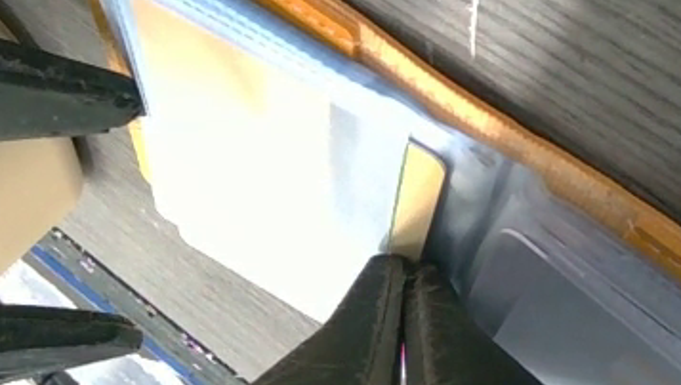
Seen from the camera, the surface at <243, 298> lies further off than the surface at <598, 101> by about 17 cm.
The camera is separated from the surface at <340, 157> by 13 cm.
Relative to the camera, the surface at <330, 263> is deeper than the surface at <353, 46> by 5 cm.
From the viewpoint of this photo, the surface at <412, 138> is 11 cm away.
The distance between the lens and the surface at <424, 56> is 11 cm.
